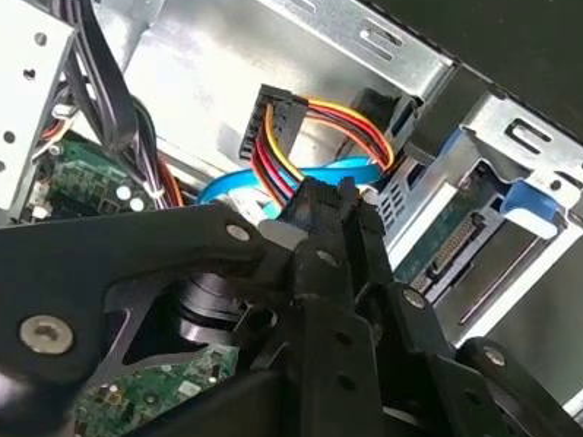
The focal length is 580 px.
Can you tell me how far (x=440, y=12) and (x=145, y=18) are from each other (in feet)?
0.502

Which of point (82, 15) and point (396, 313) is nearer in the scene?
point (396, 313)

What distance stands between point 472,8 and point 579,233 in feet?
0.277

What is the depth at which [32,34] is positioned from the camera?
0.150 m

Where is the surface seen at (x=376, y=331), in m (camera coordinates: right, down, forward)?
(0.018, 0.024, 0.122)

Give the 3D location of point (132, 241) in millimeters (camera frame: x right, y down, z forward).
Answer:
(-26, 4, 94)

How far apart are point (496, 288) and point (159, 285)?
5.16 inches

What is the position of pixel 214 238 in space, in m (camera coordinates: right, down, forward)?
(-0.014, 0.004, 0.106)

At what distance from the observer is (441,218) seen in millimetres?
193

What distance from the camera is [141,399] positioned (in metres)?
0.405

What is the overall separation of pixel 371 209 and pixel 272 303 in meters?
0.055

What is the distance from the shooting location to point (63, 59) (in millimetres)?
156

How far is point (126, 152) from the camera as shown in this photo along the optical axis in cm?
25.6

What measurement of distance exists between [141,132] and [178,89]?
0.075 m

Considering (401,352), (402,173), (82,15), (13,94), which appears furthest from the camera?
(402,173)

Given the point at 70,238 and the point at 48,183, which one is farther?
the point at 48,183

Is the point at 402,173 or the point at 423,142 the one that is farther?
the point at 402,173

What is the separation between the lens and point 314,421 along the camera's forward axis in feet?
0.232

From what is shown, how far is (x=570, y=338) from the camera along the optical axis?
227mm

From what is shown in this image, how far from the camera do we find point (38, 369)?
0.213 feet

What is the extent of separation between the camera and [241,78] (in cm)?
31.7

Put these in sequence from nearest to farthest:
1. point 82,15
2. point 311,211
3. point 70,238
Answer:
point 70,238
point 311,211
point 82,15
